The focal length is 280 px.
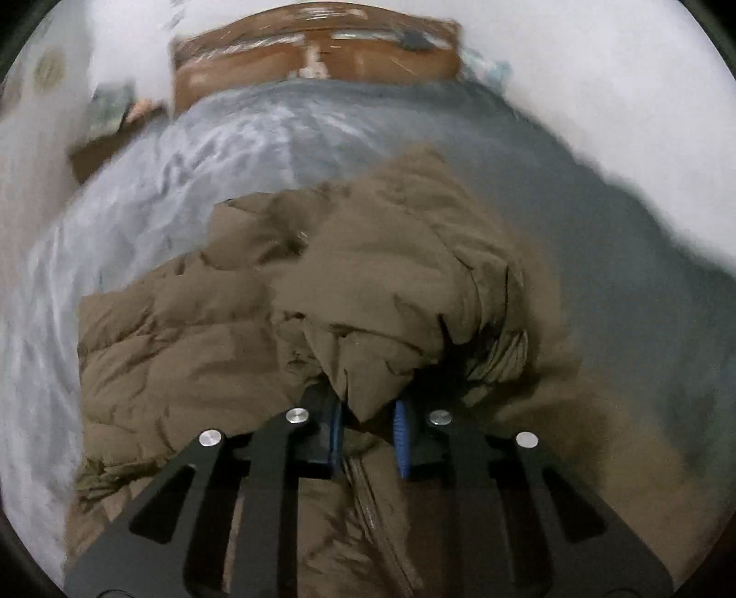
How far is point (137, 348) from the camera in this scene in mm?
173

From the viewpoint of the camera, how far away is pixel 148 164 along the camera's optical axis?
619mm

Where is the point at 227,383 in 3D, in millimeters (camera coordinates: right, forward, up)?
(-92, 164, -58)

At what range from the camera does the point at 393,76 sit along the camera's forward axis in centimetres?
130.7

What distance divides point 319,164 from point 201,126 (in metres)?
0.759

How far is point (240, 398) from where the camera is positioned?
158 millimetres

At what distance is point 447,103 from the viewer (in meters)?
1.123

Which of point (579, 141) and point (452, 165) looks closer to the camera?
point (452, 165)

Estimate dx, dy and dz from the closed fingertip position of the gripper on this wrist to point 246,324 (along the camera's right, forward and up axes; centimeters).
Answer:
(-9.0, 6.8, 1.2)

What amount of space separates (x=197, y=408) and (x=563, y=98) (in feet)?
4.769

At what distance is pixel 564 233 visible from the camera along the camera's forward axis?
0.436m

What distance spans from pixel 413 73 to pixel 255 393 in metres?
1.831

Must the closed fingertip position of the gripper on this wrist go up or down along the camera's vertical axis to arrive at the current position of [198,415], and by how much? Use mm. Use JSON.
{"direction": "down", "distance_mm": 42}

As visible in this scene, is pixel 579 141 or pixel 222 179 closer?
pixel 222 179

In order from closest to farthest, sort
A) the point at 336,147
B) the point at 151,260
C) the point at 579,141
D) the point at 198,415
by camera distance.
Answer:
1. the point at 198,415
2. the point at 151,260
3. the point at 336,147
4. the point at 579,141

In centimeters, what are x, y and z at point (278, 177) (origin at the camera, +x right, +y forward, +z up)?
(-17.6, 51.1, 23.4)

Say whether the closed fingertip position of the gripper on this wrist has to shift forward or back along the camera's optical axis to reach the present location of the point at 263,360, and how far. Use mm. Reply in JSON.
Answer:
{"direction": "forward", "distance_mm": 52}

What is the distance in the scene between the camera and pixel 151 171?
571 millimetres

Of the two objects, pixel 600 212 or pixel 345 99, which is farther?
pixel 345 99

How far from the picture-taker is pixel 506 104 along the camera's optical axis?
112.0 centimetres

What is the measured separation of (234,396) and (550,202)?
66.3 cm

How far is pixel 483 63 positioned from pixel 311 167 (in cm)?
138.6

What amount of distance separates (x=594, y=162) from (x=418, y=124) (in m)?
0.727

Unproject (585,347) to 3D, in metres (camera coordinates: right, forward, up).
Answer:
(0.268, 0.270, -0.064)

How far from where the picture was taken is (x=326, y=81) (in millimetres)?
1261

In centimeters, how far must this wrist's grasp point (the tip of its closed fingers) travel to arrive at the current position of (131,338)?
20.8

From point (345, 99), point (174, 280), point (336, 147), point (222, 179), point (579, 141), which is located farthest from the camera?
point (345, 99)
